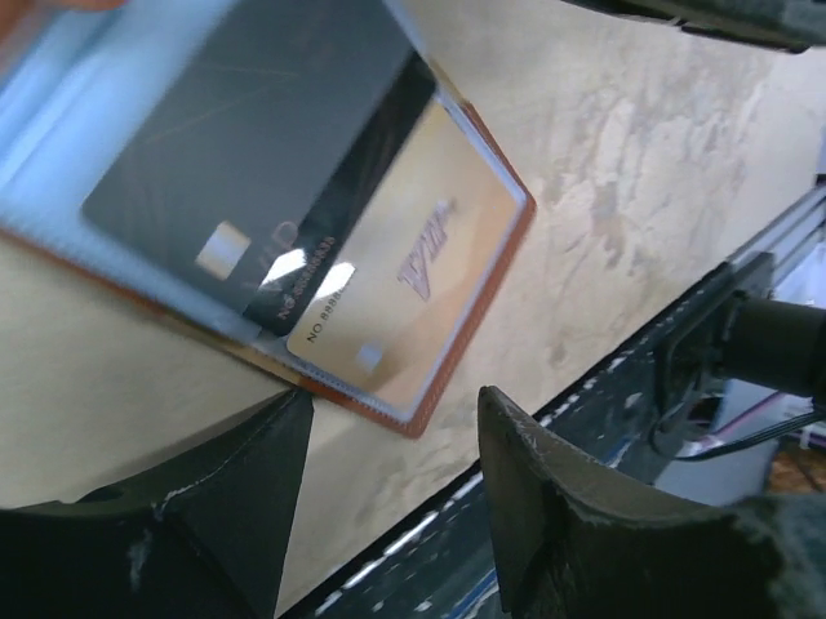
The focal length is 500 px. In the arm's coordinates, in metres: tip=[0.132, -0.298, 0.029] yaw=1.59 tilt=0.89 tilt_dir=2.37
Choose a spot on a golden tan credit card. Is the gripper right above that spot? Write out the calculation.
Golden tan credit card: pixel (380, 325)
Spot straight below the gripper: (359, 382)
Error right in the picture ≈ 0.007 m
Error up in the picture ≈ 0.018 m
Picture right, in the arm's axes = (cos(yaw), sin(yaw)) = (cos(1.59), sin(1.59)) = (-0.019, 1.000)
Picture up, in the arm's axes = (-sin(yaw), cos(yaw)) = (-1.000, -0.019)
Move = error right × picture right + error up × picture up = 0.007 × (-0.019, 1.000) + 0.018 × (-1.000, -0.019) = (-0.018, 0.007) m
New position = tip + move = (0.132, -0.298) + (-0.018, 0.007) = (0.114, -0.291) m
Length of the move = √((-0.018)² + 0.007²) = 0.019 m
Lined up (within 0.02 m)? 0.019 < 0.02, so yes
